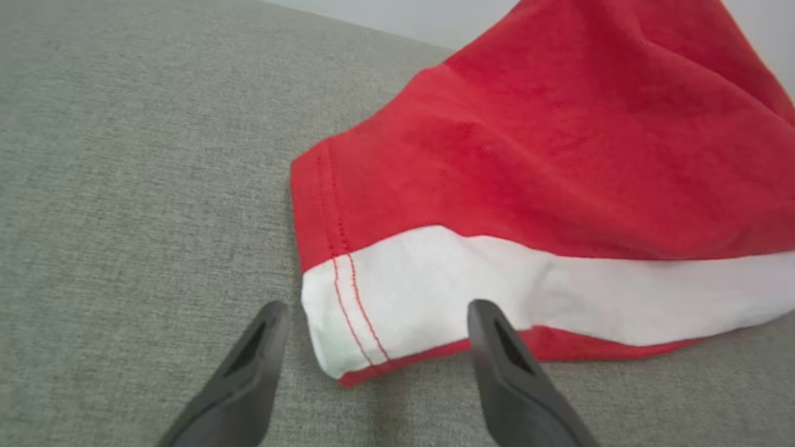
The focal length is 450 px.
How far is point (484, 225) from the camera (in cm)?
15.4
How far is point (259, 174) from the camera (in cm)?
17.5
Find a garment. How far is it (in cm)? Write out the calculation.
Pixel: (588, 180)
Edges: (433, 69), (651, 354)
Size in the image = sqrt((651 - 433)^2 + (354 - 69)^2) = 359 px
Physical size ≈ 13.9 cm
Depth = focal length * physical size / size in the image = 450 * 13.9 / 359 = 17.4 cm
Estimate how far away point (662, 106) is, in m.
0.182
